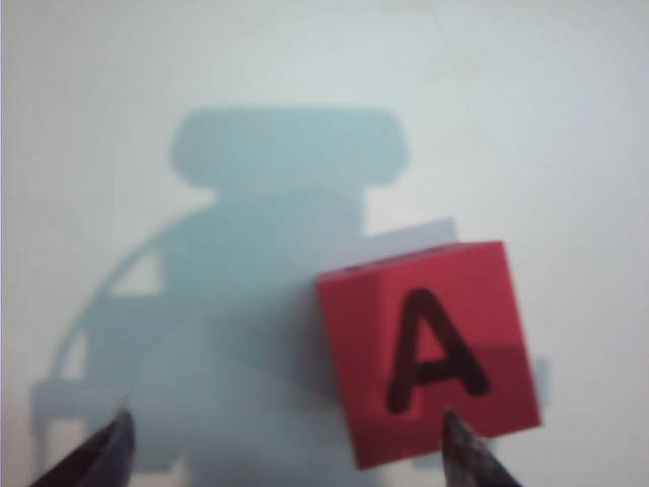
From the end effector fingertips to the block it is 0.044 m.
